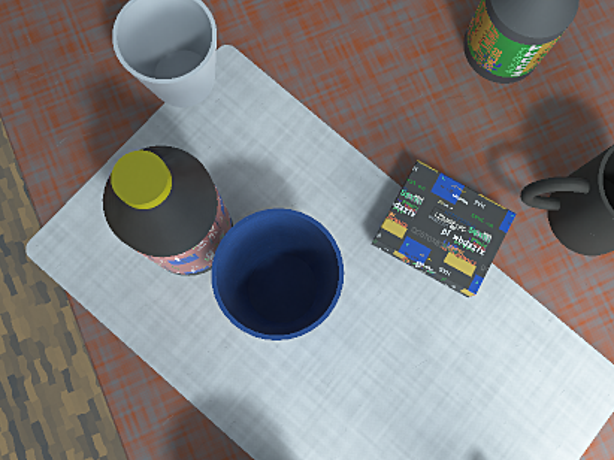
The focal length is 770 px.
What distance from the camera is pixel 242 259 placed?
0.547 metres

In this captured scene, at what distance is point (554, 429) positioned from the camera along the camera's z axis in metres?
0.578

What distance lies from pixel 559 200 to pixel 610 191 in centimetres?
6.1

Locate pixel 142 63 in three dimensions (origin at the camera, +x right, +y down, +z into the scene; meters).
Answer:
(-0.126, -0.128, 0.591)

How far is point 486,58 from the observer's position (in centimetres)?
59.4

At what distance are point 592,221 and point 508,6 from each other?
0.163 meters

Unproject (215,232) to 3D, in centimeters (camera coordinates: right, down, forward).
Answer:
(-6.0, 0.1, 51.0)

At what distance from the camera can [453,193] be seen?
0.576m

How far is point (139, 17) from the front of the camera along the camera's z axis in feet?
1.837

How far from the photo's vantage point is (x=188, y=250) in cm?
48.7

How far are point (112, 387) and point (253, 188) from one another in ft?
0.592

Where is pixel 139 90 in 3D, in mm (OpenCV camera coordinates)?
(-134, -113, 622)

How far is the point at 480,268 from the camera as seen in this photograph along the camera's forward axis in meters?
0.567

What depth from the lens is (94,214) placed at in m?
0.604

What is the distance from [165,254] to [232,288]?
0.070m

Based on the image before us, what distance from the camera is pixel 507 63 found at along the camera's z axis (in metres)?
0.583
